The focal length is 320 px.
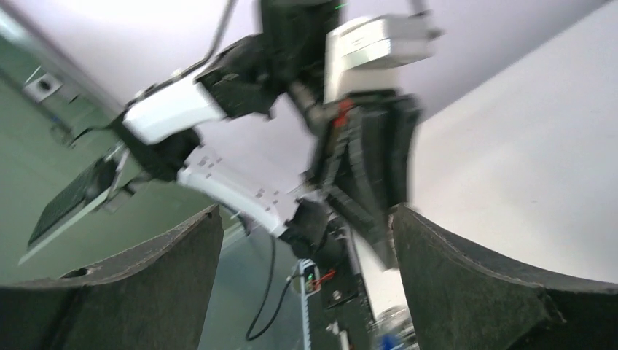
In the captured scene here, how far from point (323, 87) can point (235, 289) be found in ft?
2.056

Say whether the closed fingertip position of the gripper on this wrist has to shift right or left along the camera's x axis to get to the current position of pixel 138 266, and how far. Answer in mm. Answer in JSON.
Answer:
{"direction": "left", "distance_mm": 42}

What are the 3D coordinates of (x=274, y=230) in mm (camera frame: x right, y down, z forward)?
(-63, 92, 528)

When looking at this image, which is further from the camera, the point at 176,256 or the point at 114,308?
the point at 176,256

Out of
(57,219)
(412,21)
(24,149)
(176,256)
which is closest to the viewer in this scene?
(176,256)

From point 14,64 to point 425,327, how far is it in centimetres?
88.5

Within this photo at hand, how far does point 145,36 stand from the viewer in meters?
0.648

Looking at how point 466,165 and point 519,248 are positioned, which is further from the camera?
point 466,165

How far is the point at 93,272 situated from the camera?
0.073 metres

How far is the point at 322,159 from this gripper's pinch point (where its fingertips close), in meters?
0.111

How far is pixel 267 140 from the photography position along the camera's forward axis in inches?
32.12

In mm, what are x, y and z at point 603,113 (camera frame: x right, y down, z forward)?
(448, -95, 479)

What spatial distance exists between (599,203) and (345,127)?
39.3cm

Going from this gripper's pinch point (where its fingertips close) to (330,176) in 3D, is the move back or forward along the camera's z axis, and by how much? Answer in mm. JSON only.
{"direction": "forward", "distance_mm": 108}

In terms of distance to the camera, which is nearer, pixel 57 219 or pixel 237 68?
pixel 237 68

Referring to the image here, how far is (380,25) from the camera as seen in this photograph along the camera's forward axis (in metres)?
0.174

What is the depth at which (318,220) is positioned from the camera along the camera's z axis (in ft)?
1.789

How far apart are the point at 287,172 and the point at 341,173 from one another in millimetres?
629

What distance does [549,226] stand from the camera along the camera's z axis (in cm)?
41.6

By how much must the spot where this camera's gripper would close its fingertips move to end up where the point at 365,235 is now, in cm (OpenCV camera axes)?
(4.5, 3.1, 10.4)

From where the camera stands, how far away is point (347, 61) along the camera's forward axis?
0.196m

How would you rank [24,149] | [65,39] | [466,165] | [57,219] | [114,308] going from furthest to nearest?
[24,149] > [57,219] > [65,39] > [466,165] > [114,308]

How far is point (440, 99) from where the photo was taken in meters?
0.780

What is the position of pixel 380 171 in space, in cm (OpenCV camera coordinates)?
(5.2, -0.3, 23.5)

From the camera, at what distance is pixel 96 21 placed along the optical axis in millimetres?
628

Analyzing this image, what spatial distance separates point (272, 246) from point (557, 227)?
57.4 centimetres

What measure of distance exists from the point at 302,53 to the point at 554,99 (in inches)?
20.85
